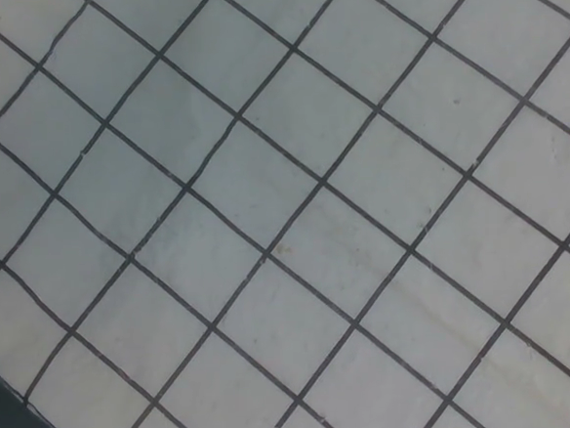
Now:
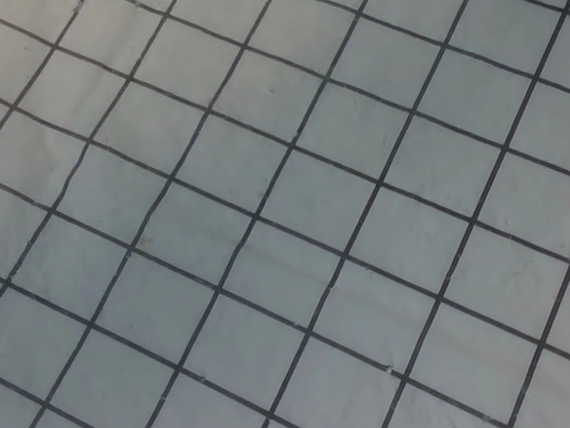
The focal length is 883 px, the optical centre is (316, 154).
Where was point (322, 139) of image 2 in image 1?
[505, 175]
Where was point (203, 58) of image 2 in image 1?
[382, 42]
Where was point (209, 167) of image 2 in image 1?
[367, 178]
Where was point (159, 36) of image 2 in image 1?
[335, 3]
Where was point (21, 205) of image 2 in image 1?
[155, 174]
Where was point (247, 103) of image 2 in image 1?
[424, 110]
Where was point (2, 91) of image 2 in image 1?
[149, 33]
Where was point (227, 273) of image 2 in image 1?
[368, 308]
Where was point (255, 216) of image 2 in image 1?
[410, 249]
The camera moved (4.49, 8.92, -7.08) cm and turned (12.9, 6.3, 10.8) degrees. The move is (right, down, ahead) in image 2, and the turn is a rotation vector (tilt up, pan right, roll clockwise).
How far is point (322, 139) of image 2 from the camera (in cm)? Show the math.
Same point in image 1: (505, 175)
Lens distortion: small
With the camera's turn undone = (505, 175) rotated by (-12.9, -6.3, -10.8) degrees = (429, 348)
Parallax in y = 348 - 139 = 209 px
Pixels from centre = 348 - 154 = 194 px
Depth = (focal length · move down - pixels from centre · move ahead) / parallax = (883 · 8.92 - 194 · (-7.08)) / 209 = (7876.36 - (-1373.52)) / 209 = 9249.88 / 209 = 44.3 cm
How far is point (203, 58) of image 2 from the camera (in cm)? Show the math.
Same point in image 1: (382, 42)
Lens distortion: small
With the camera's turn undone = (382, 42) rotated by (-12.9, -6.3, -10.8) degrees = (282, 240)
Parallax in y = 240 - 58 = 182 px
Pixels from centre = 240 - 154 = 86 px
Depth = (focal length · move down - pixels from centre · move ahead) / parallax = (883 · 8.92 - 86 · (-7.08)) / 182 = (7876.36 - (-608.88)) / 182 = 8485.24 / 182 = 46.6 cm
